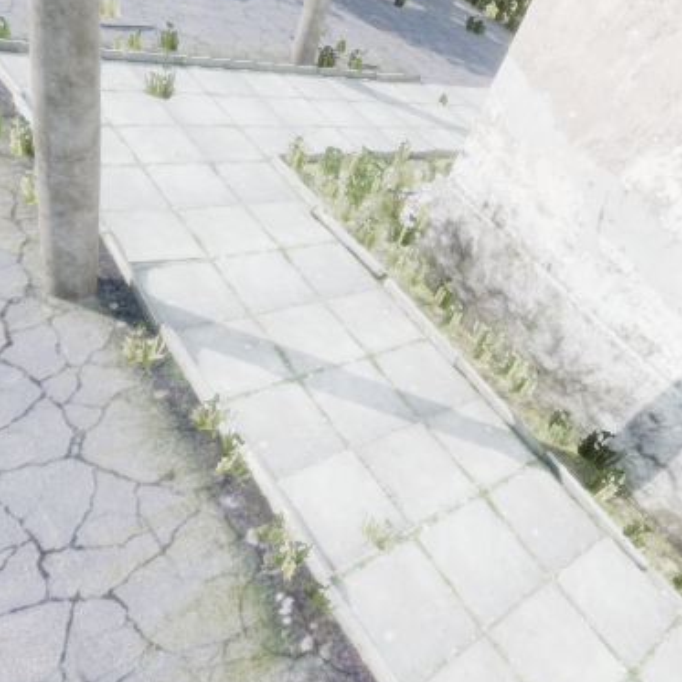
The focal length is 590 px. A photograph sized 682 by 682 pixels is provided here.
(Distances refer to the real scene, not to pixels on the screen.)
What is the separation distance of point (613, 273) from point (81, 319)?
17.7 ft

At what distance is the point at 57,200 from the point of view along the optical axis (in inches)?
207

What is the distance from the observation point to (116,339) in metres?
5.82

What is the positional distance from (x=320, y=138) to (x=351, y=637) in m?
8.43

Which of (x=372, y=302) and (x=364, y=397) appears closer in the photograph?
(x=364, y=397)

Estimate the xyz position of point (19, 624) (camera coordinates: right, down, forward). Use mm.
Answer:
(-2111, 1880, 3816)

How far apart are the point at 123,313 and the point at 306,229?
3.05m

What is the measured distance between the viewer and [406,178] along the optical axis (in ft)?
32.2

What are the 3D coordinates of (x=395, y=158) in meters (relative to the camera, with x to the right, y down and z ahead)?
(0.99, -3.14, 10.42)

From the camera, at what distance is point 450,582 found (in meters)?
4.97

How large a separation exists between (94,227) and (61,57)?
60.8 inches

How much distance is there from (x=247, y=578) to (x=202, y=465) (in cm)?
109

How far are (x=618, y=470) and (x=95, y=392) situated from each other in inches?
206

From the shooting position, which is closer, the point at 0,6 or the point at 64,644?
the point at 64,644

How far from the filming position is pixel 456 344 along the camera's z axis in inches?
293

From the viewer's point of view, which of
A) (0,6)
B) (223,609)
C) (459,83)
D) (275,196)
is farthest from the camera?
(459,83)

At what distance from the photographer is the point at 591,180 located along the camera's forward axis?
604 cm

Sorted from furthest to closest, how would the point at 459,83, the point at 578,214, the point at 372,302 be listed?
the point at 459,83 > the point at 372,302 > the point at 578,214

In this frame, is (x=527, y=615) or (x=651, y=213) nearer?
(x=527, y=615)

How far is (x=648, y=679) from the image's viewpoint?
4.85 meters

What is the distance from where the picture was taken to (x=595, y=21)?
18.8 feet

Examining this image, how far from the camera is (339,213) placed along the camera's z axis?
28.2 feet

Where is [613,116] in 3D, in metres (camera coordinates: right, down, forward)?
(2.66, -2.16, 5.75)
